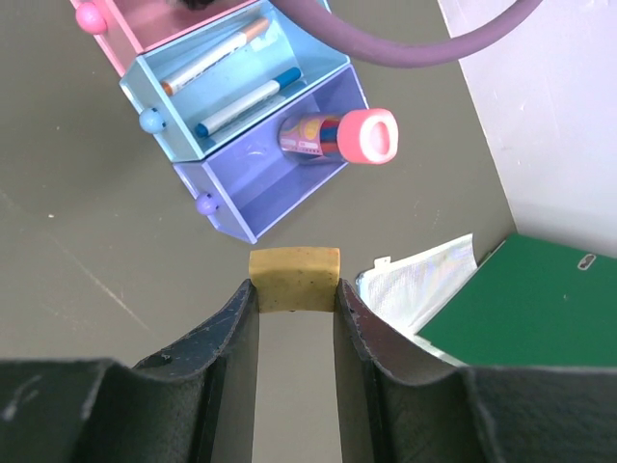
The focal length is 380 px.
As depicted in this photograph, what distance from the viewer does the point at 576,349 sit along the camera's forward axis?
43.9cm

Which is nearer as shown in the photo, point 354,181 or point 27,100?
point 27,100

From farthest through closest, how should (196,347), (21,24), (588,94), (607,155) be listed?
(607,155) → (588,94) → (21,24) → (196,347)

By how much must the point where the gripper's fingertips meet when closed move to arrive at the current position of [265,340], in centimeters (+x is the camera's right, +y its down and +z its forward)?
(-4.2, 9.3, 25.7)

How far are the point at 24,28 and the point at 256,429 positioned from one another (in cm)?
41.5

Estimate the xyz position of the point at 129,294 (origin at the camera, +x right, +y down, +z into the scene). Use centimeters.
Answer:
(-15.4, 5.1, 32.3)

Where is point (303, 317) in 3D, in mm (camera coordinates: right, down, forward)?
(-6, 95, 431)

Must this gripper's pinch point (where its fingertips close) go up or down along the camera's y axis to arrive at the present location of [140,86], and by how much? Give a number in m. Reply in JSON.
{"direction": "up", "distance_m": 0.126}

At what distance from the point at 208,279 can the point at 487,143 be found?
48.0 centimetres

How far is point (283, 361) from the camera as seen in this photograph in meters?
0.422

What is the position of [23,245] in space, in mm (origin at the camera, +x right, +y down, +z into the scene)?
(-211, 8, 277)

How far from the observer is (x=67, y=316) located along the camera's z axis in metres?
0.298

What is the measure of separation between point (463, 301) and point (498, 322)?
0.197 feet

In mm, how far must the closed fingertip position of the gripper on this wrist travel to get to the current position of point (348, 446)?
66

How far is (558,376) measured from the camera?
3.4 cm

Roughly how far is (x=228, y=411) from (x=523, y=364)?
1.549 feet

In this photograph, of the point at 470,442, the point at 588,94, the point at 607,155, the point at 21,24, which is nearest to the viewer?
the point at 470,442

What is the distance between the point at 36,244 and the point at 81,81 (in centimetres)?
12.8

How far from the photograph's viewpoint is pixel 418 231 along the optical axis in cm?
52.5

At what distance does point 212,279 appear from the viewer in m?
0.363

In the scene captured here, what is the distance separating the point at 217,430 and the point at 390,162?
0.451 meters

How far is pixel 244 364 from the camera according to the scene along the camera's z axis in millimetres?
94

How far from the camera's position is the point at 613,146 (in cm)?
46.6

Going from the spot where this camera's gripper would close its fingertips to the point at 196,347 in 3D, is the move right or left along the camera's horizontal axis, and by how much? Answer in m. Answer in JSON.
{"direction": "left", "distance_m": 0.021}

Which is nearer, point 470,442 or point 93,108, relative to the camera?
point 470,442

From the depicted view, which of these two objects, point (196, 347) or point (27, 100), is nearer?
point (196, 347)

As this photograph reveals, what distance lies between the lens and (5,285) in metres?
0.273
